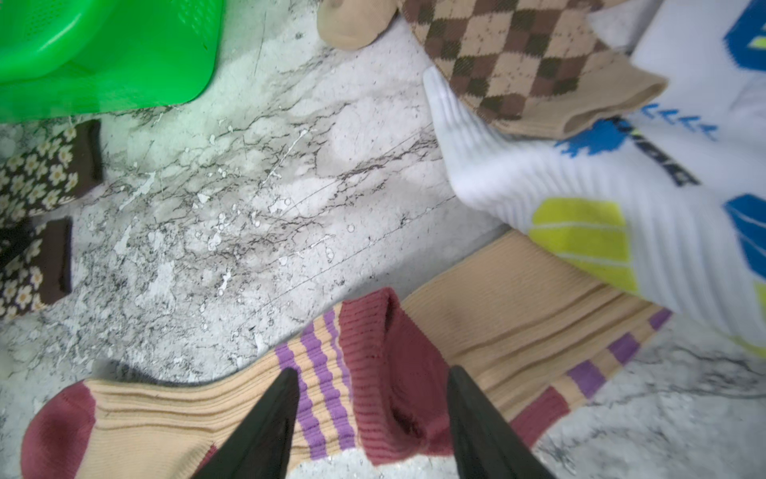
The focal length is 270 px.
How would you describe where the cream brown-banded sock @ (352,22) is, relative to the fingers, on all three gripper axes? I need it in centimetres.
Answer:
Left by 1.7 centimetres / up by 12.8 centimetres / forward by 17.4 centimetres.
